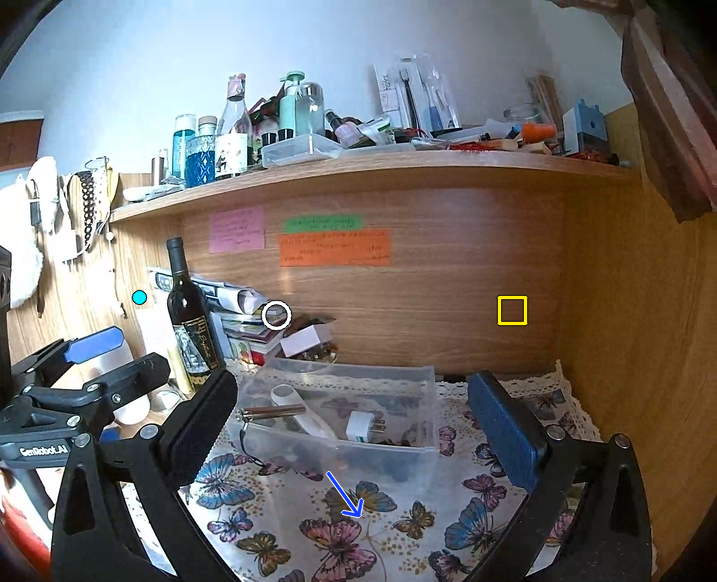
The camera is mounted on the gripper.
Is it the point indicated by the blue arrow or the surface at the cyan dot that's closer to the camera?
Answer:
The point indicated by the blue arrow.
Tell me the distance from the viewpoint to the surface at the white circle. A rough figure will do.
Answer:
479 millimeters.
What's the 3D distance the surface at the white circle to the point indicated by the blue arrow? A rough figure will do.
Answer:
351 millimeters.
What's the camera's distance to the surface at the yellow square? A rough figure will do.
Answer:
429 millimeters.
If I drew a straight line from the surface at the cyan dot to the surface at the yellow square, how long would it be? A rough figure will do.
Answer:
703 millimeters.
